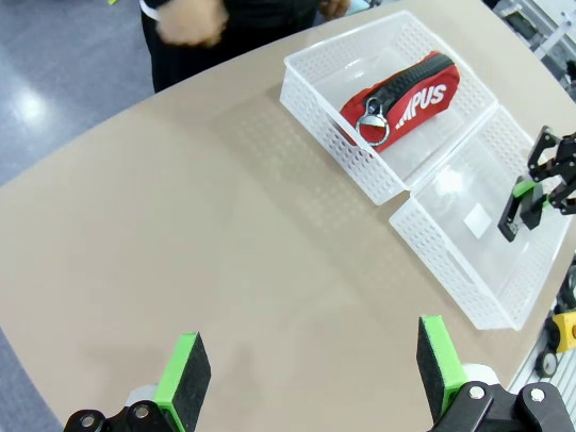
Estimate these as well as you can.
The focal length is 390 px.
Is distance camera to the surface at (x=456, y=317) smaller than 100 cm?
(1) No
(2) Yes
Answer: 2
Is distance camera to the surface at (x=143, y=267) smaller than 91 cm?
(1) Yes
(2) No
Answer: 1
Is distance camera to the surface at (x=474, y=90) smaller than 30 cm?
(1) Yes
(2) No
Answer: 2
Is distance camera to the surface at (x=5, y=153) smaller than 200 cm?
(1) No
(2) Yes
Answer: 2
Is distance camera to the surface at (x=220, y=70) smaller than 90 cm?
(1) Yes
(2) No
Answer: 1
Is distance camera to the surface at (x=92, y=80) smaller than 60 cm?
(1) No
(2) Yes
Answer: 1
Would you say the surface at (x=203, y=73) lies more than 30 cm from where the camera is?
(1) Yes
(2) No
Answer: 1
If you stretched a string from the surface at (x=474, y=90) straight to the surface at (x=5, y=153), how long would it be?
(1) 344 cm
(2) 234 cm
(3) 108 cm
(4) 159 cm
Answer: 4
